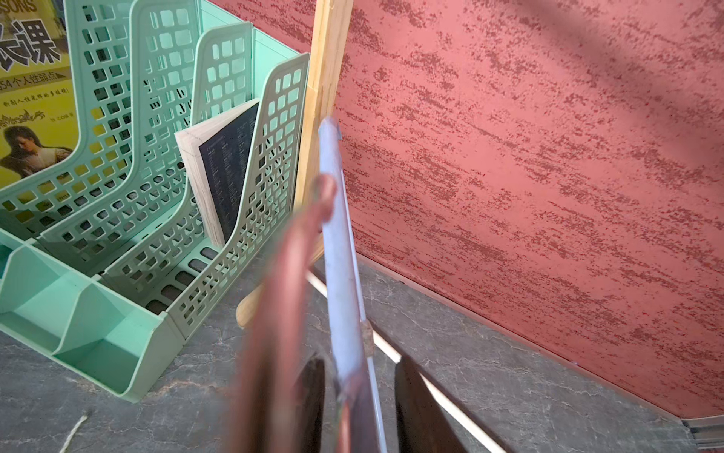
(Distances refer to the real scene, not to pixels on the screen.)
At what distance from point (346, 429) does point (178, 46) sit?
1.405ft

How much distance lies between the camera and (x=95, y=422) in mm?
263

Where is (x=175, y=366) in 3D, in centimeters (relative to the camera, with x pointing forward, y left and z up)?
(30.8, 22.5, -16.2)

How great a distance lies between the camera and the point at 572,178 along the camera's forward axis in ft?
0.973

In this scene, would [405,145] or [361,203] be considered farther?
[361,203]

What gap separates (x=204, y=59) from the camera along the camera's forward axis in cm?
26.8

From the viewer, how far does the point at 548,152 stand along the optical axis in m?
0.288

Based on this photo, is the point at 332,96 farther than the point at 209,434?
No

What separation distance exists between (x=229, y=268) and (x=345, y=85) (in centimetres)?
27.9

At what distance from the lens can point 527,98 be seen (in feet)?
0.865

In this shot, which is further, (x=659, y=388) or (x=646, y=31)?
(x=659, y=388)

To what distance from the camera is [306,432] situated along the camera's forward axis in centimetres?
6.5

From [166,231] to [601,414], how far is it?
722 mm

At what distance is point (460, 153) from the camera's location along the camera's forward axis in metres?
0.324

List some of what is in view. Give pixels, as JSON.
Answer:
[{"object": "light-blue hanger", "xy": [340, 255]}]

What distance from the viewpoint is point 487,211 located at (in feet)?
1.185

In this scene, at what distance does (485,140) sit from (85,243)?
1.688 feet

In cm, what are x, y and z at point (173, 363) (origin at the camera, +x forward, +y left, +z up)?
(31.0, 22.8, -15.9)
